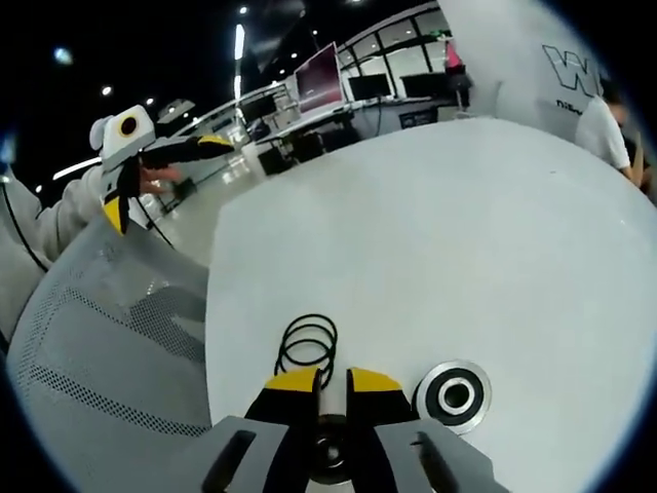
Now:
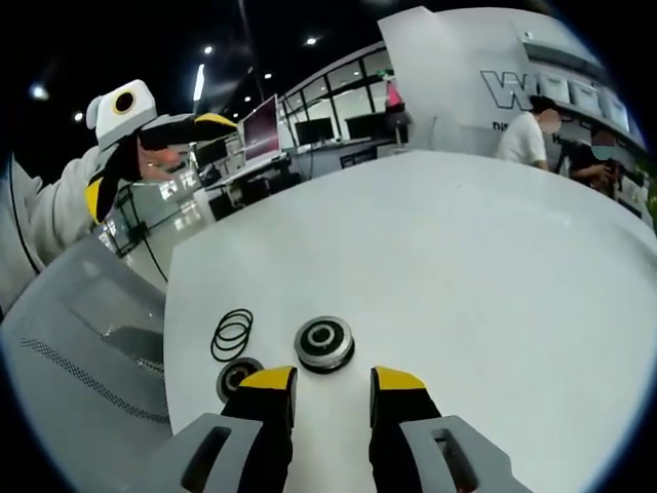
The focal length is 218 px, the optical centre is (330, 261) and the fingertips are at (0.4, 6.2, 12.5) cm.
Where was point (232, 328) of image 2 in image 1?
[306, 346]
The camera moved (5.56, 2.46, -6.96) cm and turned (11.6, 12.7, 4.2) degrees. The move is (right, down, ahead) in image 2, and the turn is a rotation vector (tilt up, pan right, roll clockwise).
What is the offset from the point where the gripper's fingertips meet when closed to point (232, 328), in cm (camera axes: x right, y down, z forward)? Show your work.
In image 1: (306, 346)
Lens distortion: large, but it has little effect on this depth
Without the rotation = (306, 346) rotated by (-11.6, -12.7, -4.2) degrees = (258, 412)
Shift in y = 412 - 328 = 84 px
Pixels from centre = 412 - 261 = 151 px
Depth = (focal length * move down - pixels from centre * move ahead) / shift = (218 * 2.46 - 151 * (-6.96)) / 84 = (536.28 - (-1050.96)) / 84 = 1587.24 / 84 = 18.9 cm
Right of the camera ~ -9.5 cm
Down from the camera ~ 6.5 cm
Offset = (right, down, depth) - fingertips = (-9.5, 6.5, 18.9) - (0.4, 6.2, 12.5) = (-9.9, 0.3, 6.4) cm
Is that point where the fingertips would close? no
